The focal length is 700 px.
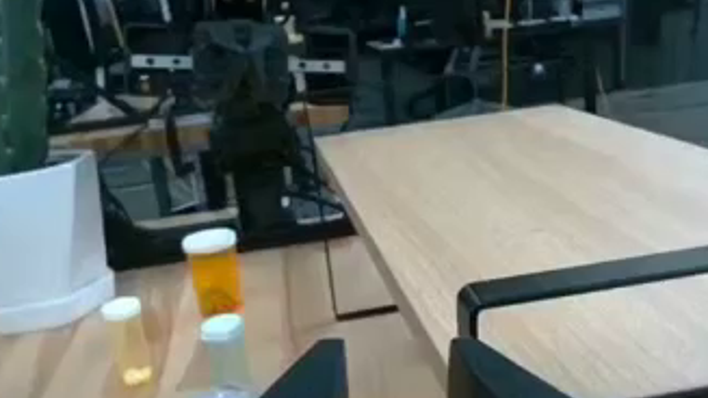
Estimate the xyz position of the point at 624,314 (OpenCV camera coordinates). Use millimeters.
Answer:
(77, 33, 198)

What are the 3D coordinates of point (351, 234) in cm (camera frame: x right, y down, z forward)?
(-0.3, 3.9, 76.4)

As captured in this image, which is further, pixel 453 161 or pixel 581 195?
pixel 453 161

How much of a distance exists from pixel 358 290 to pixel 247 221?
0.202 meters

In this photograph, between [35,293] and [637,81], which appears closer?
[35,293]

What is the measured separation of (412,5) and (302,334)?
4.656 meters

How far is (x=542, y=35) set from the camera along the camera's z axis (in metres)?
5.007

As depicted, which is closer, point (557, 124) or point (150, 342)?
point (557, 124)

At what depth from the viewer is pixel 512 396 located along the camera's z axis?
0.085 meters

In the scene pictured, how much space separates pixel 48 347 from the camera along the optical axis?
569 millimetres

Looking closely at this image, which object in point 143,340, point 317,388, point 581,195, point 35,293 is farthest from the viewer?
point 35,293

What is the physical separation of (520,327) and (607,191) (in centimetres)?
13.8

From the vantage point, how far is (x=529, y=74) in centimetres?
513.4

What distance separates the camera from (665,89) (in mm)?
5030

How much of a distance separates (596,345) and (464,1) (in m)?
5.000

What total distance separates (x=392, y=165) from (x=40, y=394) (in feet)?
0.990

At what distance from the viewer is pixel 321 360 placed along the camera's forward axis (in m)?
0.097

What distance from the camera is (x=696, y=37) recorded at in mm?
4920

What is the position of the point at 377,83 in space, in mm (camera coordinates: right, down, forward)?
(172, -835, 5248)

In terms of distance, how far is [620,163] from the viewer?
0.354 meters

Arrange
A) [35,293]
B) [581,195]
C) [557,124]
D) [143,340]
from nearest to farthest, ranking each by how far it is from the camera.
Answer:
1. [581,195]
2. [557,124]
3. [143,340]
4. [35,293]

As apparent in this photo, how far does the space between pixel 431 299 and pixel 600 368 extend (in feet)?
0.206

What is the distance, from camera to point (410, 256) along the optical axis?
0.856 ft
